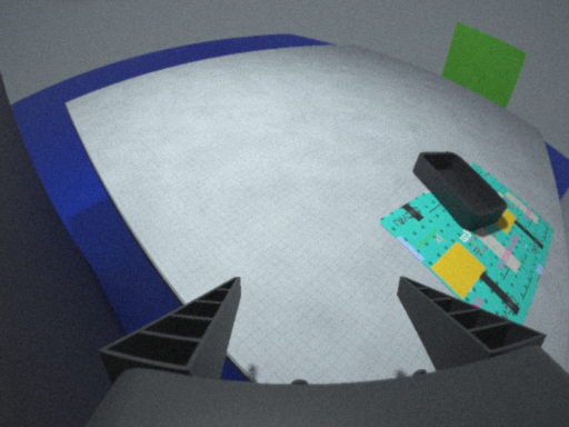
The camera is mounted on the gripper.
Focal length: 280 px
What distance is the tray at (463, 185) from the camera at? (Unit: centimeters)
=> 37.3 centimetres
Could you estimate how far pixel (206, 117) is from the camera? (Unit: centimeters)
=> 45.2 centimetres
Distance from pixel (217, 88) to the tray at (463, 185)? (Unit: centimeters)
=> 52.8 centimetres
